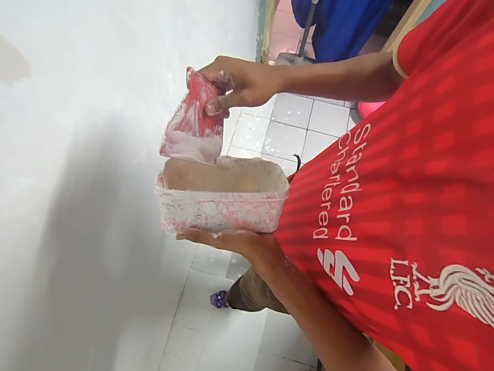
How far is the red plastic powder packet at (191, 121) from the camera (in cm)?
30.8
